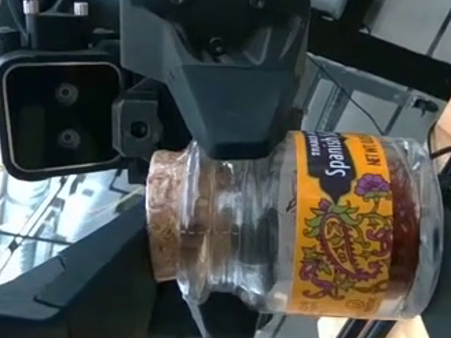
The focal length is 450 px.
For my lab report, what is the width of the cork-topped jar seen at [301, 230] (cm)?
3.7 centimetres
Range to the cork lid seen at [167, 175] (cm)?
9.4 centimetres
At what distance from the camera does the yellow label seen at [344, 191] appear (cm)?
8.4 centimetres
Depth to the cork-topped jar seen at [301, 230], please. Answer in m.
0.083 metres
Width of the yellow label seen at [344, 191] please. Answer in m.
0.018 metres
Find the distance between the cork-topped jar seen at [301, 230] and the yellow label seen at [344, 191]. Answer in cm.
1.1 centimetres
